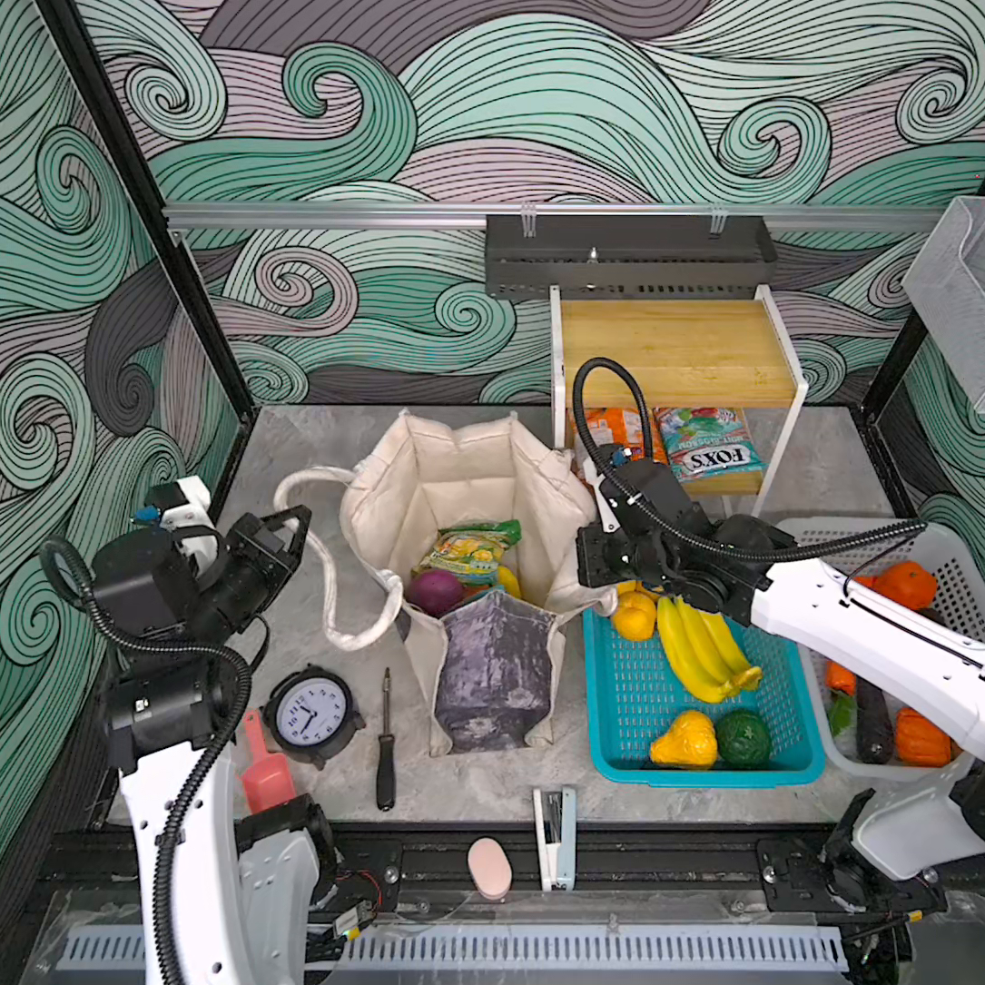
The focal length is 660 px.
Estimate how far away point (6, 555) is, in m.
0.719
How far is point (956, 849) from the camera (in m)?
0.537
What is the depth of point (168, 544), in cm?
50.5
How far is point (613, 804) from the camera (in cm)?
80.4
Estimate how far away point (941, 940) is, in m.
0.718
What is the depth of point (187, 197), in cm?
96.1
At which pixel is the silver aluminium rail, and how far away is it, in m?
(900, 218), 0.965 m
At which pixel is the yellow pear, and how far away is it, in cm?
(691, 740), 79.3 cm
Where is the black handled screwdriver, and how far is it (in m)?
(387, 748), 0.837 m
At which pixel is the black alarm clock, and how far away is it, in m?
(309, 713), 0.846 m
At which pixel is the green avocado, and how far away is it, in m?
(743, 739), 0.798 m
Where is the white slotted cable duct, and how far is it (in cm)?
(525, 947), 71.5 cm
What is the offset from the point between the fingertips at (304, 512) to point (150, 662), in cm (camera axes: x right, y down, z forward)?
-5.3, 10.0, -19.1
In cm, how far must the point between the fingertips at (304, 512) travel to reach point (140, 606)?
22.6
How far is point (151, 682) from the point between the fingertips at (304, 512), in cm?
24.6
